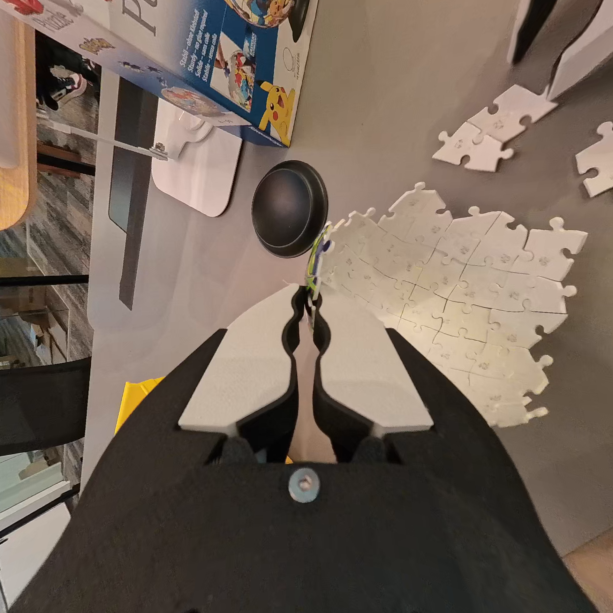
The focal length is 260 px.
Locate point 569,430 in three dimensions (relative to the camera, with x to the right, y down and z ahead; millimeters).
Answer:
(167, 79, 163)

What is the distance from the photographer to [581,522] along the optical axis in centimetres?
16.6

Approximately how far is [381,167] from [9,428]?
1.38 meters

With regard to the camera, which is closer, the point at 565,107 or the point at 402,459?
the point at 402,459

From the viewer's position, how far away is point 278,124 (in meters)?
0.22

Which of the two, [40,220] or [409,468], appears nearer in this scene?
[409,468]

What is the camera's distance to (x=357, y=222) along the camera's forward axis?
0.526 feet

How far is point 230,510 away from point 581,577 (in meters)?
0.29

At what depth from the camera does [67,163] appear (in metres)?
1.44

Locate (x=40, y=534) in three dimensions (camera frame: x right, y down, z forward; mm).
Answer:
(-3439, 2956, 3328)

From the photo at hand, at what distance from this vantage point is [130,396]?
28.2cm

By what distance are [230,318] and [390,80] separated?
0.28m

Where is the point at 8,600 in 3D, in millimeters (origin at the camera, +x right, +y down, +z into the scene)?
(-3301, 3262, 2852)

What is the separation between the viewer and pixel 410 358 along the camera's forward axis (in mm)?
82

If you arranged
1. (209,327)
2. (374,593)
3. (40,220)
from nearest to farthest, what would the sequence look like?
(374,593) → (209,327) → (40,220)

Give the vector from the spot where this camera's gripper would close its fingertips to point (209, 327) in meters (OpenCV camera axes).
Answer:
(-0.133, 0.039, 0.208)

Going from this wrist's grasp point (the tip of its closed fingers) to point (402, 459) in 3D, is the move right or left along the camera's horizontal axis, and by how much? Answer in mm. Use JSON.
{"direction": "right", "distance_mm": 21}

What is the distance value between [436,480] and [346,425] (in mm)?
23

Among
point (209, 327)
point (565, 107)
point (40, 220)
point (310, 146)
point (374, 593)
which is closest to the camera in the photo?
point (374, 593)

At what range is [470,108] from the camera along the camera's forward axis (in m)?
0.17

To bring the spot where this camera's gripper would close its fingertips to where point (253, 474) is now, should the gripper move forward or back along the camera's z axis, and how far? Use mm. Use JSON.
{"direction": "back", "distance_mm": 92}

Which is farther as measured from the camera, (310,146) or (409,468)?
(310,146)

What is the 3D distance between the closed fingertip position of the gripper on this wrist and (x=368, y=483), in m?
0.10

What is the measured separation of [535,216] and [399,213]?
8.3 cm

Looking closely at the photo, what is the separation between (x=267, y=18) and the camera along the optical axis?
0.18 m

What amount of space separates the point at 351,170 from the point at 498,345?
0.557 feet

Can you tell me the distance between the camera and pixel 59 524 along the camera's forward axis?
11.381 ft
